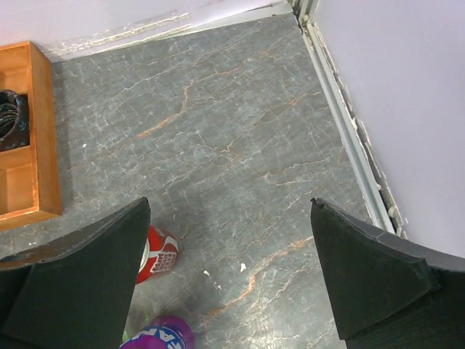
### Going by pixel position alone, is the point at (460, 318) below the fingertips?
Yes

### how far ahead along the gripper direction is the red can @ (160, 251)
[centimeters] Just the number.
3.8

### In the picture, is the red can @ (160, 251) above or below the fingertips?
Below

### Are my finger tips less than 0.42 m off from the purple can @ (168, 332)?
Yes

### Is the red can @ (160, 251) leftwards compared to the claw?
Yes

